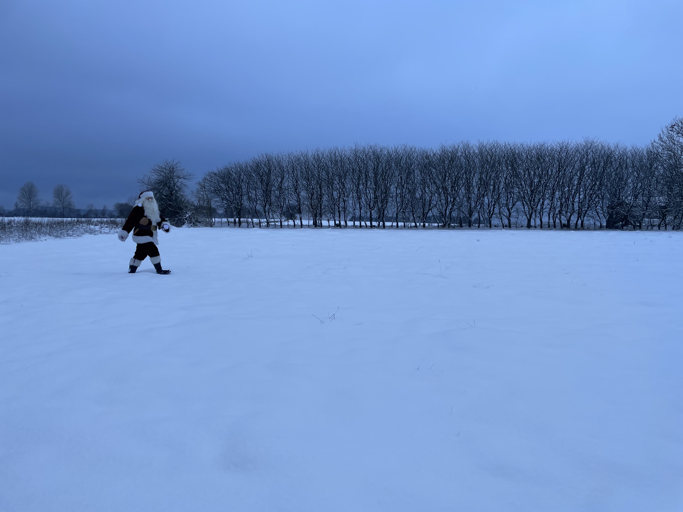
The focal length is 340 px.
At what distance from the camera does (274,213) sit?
46781 mm

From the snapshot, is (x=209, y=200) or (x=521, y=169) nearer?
(x=521, y=169)

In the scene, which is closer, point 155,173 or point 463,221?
point 155,173

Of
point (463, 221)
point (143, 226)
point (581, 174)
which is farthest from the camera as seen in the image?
point (463, 221)

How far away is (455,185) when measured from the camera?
4056 cm

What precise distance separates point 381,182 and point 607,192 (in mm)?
24547

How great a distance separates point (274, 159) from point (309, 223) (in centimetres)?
1070

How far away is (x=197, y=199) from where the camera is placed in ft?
152

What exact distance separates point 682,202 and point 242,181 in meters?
45.1

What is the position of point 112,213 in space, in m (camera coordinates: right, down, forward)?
(-40.07, -7.42, 60.03)

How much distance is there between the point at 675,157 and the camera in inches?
1006

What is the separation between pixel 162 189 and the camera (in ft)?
125

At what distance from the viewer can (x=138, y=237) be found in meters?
6.99

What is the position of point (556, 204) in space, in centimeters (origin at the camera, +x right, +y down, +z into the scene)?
(2430, -586, 3888)

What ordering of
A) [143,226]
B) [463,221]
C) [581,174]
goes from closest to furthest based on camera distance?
[143,226] < [581,174] < [463,221]

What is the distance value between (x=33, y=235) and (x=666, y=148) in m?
44.0

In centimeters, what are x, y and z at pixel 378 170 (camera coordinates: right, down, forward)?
(471, -1084, 4328)

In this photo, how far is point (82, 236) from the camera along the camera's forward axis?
2072 centimetres

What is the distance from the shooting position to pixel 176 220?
39.0 meters

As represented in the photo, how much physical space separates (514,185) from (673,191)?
550 inches

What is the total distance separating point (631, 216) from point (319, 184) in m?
34.4

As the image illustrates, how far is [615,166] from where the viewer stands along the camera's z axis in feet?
121
